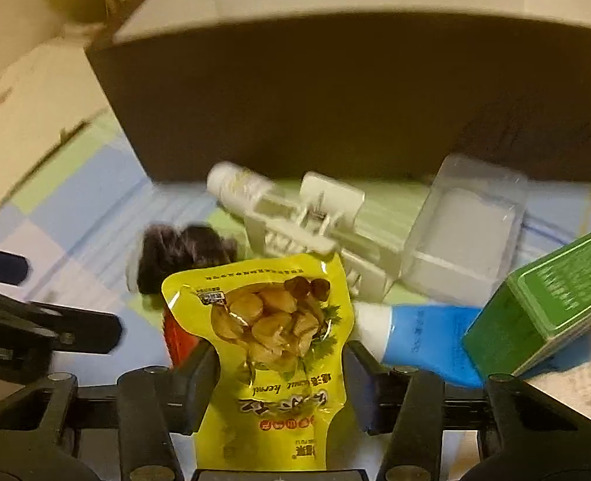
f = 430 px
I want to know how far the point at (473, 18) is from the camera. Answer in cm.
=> ~18.1 cm.
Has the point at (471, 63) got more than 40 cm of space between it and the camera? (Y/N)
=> N.
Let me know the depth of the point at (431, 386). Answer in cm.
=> ~8.8 cm.
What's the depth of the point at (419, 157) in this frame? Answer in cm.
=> ~26.2 cm.
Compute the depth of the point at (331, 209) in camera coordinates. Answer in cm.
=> ~21.7 cm.
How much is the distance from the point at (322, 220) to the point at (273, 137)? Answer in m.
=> ~0.076 m.
